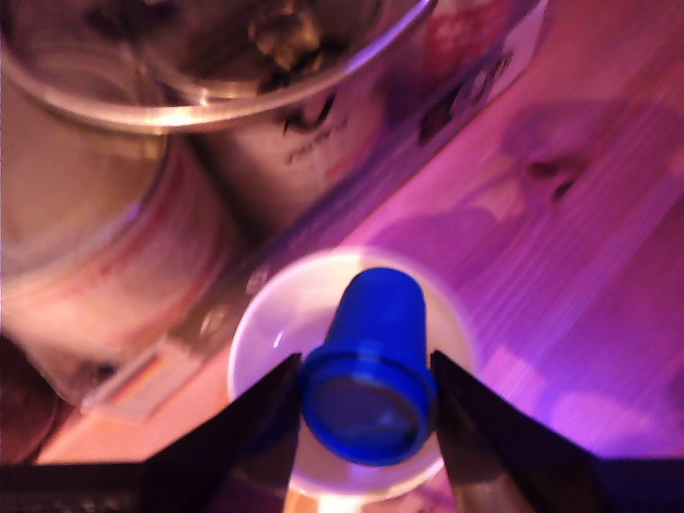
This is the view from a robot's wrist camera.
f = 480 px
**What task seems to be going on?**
The gripper seems to be placing a blue capsule-like object into a white cup or picking it out.

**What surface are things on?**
A wooden surface with visible grain

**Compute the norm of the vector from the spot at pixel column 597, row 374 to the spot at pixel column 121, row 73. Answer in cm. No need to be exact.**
around 24 centimetres

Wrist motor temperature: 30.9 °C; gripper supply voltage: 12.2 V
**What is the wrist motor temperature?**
30.9 °C

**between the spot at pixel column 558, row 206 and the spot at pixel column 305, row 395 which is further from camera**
the spot at pixel column 558, row 206

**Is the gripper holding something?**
Yes, it is holding a blue object.

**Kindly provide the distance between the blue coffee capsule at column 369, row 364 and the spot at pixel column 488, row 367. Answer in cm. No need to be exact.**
around 15 centimetres

